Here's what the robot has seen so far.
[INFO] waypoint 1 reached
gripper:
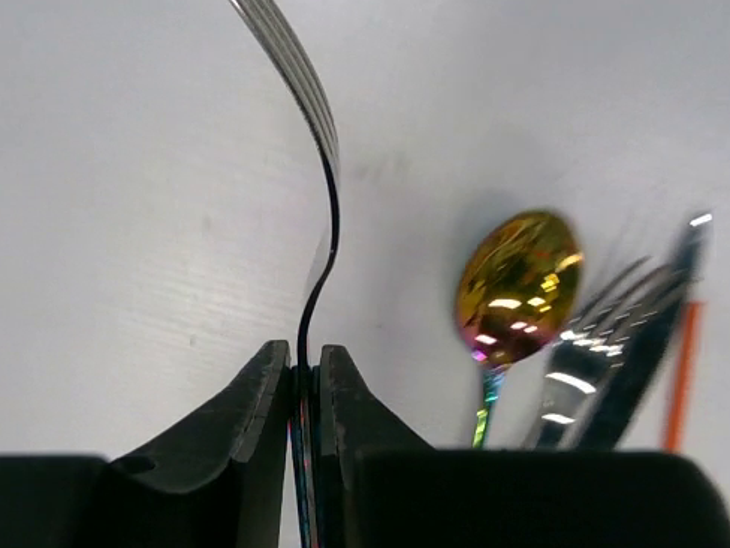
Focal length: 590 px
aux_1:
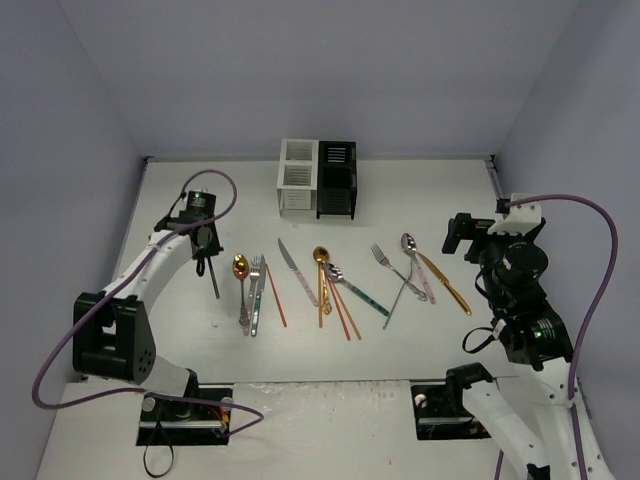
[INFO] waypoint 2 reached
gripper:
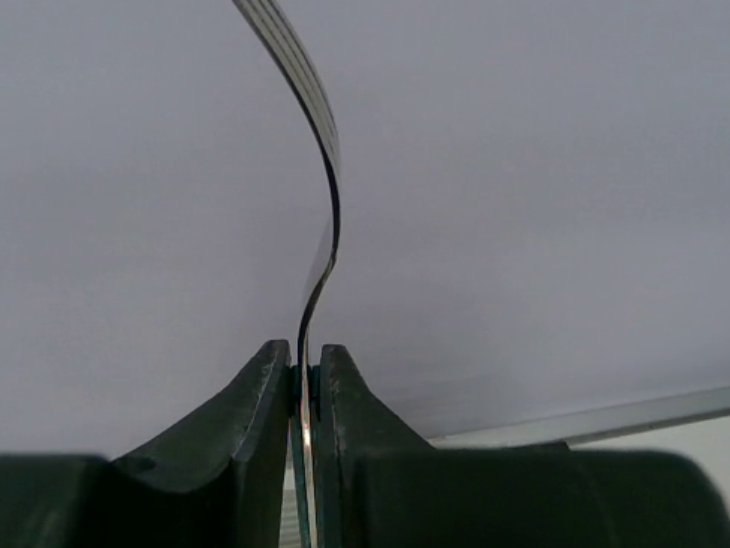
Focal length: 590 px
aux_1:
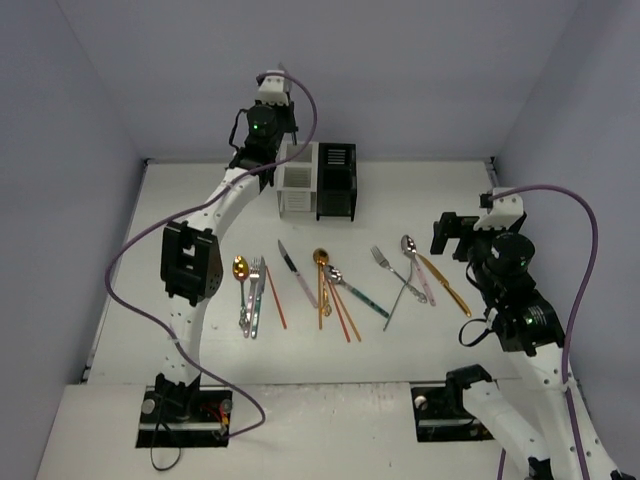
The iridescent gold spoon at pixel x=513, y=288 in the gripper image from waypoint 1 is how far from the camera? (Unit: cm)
19.6
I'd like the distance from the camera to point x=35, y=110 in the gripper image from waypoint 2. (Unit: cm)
21.5
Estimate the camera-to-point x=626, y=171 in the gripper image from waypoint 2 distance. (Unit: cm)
33.2
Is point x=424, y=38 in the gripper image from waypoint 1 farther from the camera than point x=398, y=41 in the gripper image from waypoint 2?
no
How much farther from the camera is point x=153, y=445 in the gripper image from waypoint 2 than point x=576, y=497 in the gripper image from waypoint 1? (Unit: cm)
4.7
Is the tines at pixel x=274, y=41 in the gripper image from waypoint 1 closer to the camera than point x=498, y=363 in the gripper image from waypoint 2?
yes
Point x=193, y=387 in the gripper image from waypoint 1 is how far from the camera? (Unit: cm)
24.2
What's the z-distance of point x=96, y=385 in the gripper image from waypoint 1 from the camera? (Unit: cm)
24.2
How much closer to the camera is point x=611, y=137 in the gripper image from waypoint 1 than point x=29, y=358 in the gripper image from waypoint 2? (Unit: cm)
9.0
